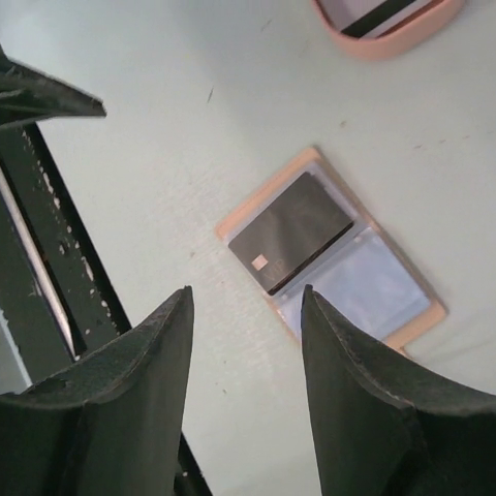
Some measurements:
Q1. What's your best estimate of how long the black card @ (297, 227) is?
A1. 8.4 centimeters.

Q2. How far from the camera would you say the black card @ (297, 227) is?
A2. 33.6 centimeters.

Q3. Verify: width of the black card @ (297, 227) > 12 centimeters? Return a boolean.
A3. False

